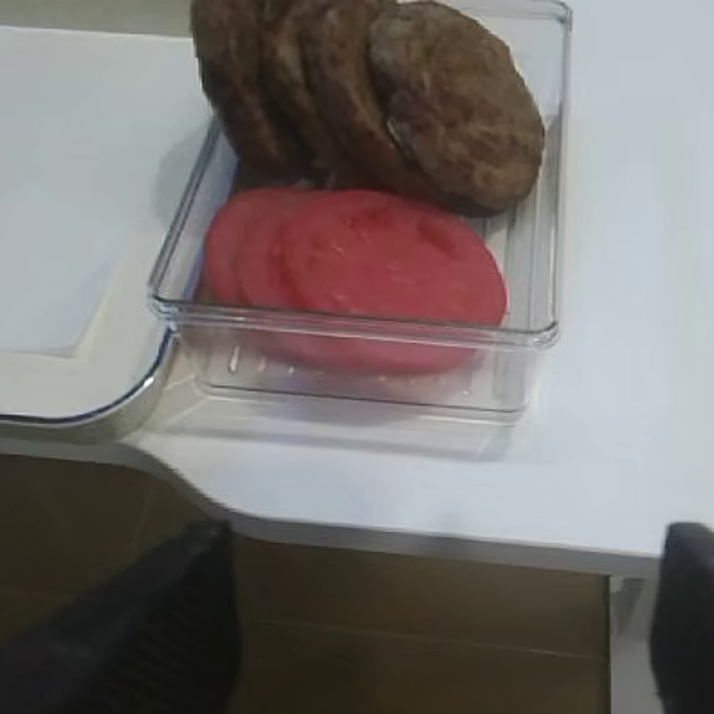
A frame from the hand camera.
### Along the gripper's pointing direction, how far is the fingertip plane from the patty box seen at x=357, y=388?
19.2 cm.

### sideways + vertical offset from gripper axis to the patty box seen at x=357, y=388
Left: 3.2 cm, then down: 4.3 cm.

